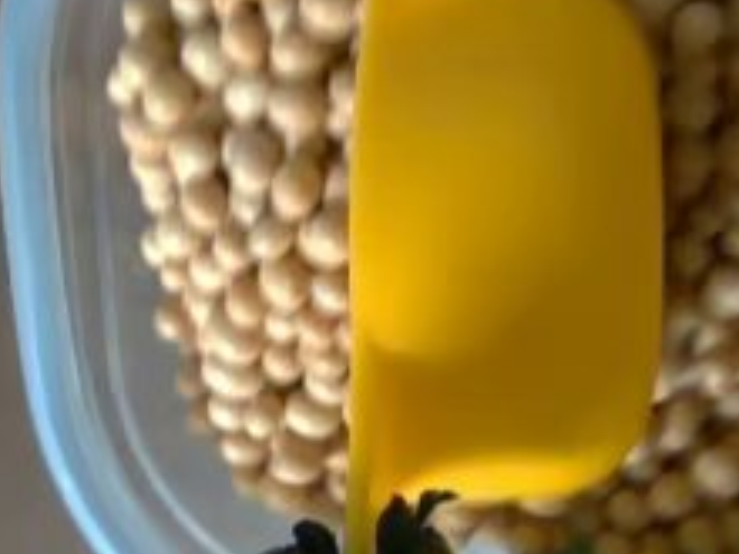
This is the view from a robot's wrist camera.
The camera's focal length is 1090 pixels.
depth of the surface at <293, 434>: 15.8 cm
sensor-to-surface at <713, 273> distance: 13.4 cm
depth difference (the surface at <62, 132> farther than the surface at <569, 45>): 2.7 cm
